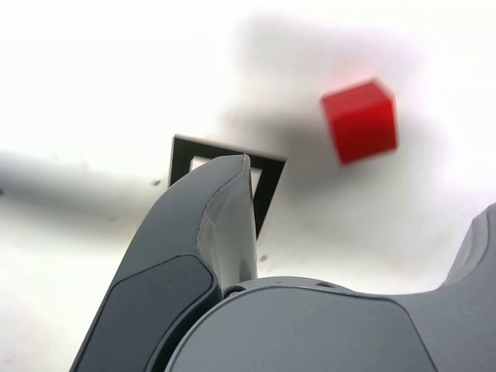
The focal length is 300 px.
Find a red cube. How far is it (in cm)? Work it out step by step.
Position in the image: (359, 111)
Opposite edges: (353, 86), (373, 154)
Size in pixels = √((373 - 353)² + (154 - 86)²) = 71 px
Real size ≈ 5.2 cm
Depth = focal length × real size / size in pixels = 300 × 5.2 / 71 = 22.0 cm
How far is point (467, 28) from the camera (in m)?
0.198
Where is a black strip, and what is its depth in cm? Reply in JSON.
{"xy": [187, 149], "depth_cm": 25.9}
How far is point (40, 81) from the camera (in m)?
0.228
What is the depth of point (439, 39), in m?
0.202
